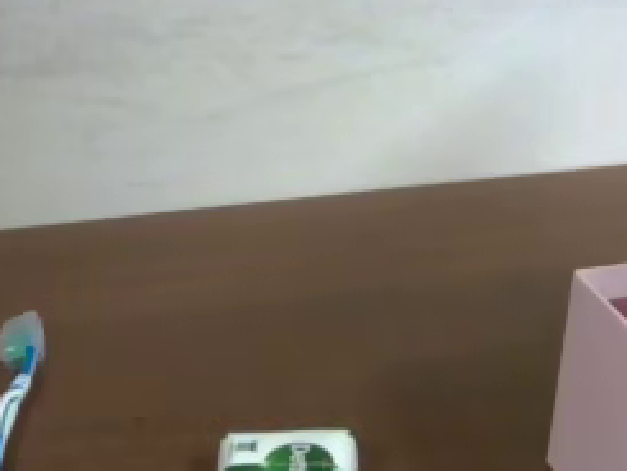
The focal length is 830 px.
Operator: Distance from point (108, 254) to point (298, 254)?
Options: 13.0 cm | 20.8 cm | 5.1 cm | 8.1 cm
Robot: 13.0 cm
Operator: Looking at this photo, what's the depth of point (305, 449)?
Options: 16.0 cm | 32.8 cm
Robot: 32.8 cm
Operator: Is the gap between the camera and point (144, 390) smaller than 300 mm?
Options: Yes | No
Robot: No
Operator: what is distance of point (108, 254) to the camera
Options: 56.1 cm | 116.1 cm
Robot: 56.1 cm
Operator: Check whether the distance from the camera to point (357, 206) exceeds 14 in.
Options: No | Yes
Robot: Yes
